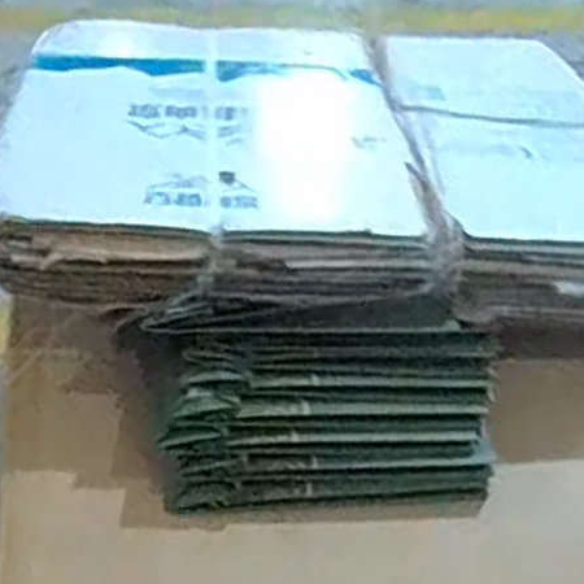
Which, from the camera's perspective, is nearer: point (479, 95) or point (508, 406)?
point (508, 406)

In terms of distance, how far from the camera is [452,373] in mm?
804

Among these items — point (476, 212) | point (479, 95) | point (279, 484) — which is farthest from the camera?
point (479, 95)

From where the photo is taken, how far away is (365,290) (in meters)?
0.809

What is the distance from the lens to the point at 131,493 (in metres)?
0.761

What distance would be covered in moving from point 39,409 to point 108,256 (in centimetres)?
15.1

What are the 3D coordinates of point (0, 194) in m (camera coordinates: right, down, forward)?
(-0.244, -0.081, 0.816)

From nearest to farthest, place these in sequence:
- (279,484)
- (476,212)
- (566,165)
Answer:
1. (279,484)
2. (476,212)
3. (566,165)

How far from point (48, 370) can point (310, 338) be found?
0.789ft

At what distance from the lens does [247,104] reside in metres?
1.015

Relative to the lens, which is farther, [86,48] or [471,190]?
[86,48]

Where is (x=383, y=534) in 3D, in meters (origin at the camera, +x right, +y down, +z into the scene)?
(0.074, 0.196, 0.751)

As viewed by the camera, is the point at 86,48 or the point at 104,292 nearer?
the point at 104,292

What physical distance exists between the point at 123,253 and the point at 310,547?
284 mm

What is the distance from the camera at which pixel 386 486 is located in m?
0.769

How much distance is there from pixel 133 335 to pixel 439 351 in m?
0.276

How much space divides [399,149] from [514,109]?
0.682 feet

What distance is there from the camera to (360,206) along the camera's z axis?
845mm

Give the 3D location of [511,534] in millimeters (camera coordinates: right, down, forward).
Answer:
(179, 196, 748)

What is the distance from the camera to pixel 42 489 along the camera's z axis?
0.750 m

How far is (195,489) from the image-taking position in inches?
29.32

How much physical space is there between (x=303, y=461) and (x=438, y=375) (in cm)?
14.0

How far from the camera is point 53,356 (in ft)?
2.812
